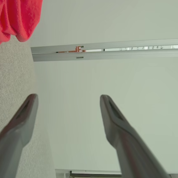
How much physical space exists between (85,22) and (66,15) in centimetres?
8.5

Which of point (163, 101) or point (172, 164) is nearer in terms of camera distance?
point (163, 101)

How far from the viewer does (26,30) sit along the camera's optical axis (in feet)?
0.596

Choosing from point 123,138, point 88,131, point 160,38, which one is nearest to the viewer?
point 123,138

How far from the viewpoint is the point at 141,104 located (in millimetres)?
915

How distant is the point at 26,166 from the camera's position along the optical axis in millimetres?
315

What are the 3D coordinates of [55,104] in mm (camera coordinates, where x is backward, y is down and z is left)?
(-892, 94, 194)

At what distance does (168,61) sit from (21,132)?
0.837 m

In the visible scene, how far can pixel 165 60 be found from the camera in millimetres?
784

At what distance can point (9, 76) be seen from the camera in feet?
0.830

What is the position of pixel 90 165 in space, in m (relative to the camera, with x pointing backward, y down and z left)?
(-1.210, 0.601, -0.011)

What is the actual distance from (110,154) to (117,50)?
764 mm

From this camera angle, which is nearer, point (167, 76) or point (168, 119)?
point (167, 76)

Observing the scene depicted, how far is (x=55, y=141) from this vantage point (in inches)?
41.48

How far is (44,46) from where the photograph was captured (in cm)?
71.3

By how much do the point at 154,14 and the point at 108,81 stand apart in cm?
35.3

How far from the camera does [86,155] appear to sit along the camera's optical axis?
1146mm

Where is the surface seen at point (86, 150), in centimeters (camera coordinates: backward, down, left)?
(-111.4, 44.3, 1.7)

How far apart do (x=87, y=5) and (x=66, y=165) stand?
3.706ft

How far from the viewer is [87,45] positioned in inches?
28.43

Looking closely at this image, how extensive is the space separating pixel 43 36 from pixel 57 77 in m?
0.220

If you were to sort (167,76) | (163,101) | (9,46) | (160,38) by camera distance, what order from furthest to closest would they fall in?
(163,101) > (167,76) > (160,38) > (9,46)

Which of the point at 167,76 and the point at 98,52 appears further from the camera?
the point at 167,76
